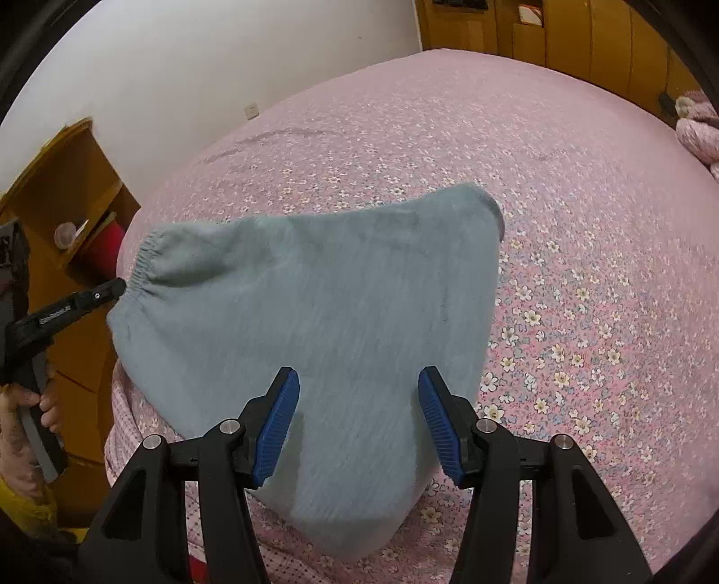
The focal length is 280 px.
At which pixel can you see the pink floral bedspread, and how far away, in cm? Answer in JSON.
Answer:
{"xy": [584, 252], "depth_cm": 15.3}

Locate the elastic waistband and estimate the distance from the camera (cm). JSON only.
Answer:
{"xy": [144, 261], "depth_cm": 19.5}

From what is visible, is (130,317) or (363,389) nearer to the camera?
(363,389)

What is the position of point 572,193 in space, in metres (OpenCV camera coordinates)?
(0.196, -0.102, 0.185)

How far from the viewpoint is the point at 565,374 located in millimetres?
117

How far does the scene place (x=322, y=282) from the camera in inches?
6.44

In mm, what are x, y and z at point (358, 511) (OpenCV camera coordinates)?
(-1, 92, 98)

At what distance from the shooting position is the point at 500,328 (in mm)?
138

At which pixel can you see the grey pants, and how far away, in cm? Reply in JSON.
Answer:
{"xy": [315, 342], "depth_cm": 14.6}

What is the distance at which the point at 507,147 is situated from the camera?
222mm

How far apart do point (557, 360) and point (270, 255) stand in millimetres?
189

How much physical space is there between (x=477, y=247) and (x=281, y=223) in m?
0.131

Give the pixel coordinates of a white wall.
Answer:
(202,68)

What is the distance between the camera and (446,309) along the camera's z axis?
0.139m

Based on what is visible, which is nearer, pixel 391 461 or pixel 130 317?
pixel 391 461

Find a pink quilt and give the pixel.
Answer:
(701, 130)

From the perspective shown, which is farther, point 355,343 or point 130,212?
point 130,212

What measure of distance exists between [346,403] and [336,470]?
0.033 metres

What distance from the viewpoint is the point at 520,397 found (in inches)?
4.58

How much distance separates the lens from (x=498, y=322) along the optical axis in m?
0.140

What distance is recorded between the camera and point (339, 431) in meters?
0.119

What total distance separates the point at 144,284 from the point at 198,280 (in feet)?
0.234
